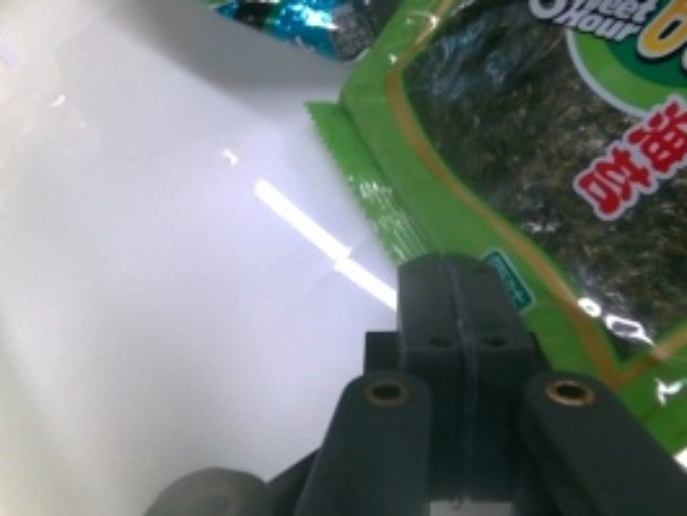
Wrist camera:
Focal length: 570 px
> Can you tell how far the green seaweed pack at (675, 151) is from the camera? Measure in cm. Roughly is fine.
I'd estimate 9 cm.
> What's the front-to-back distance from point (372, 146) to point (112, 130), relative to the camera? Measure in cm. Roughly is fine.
Estimated 5 cm.
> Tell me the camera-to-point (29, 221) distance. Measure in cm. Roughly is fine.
Close to 17 cm.
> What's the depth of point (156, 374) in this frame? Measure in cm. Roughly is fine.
Point (156, 374) sits about 13 cm away.
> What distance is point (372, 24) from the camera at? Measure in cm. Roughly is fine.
Its depth is about 15 cm.
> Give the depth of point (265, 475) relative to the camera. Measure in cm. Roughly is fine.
Approximately 12 cm.
